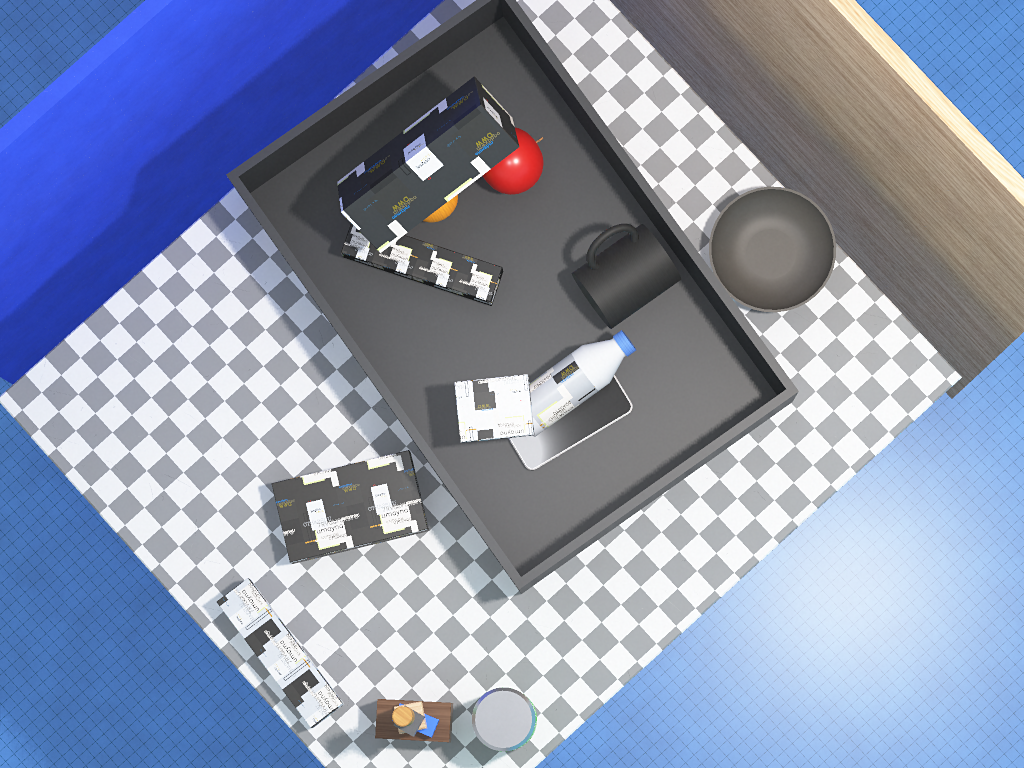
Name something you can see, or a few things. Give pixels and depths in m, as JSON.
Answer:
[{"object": "box", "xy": [280, 653], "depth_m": 3.683}, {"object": "mug", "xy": [625, 273], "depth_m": 3.675}]

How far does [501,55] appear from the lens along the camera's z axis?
3792 mm

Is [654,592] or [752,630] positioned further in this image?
[752,630]

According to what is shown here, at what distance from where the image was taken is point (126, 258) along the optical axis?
13.877 ft

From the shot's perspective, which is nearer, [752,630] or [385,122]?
[385,122]

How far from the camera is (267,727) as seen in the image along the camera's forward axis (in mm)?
4379

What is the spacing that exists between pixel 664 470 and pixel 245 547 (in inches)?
20.19

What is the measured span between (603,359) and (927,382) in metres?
0.398

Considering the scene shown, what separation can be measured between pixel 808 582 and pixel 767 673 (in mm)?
141

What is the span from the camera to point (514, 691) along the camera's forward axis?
3.600m

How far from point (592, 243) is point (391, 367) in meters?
0.295

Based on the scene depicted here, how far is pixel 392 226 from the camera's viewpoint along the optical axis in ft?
11.970

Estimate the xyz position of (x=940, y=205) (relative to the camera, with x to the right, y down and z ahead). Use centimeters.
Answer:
(48.8, -20.3, 353.0)

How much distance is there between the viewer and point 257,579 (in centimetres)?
373.1

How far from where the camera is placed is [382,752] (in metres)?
3.704

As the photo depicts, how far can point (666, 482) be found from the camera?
11.847 feet

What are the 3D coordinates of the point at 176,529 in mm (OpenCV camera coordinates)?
(-405, 175, 3741)

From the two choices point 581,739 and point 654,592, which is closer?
point 654,592
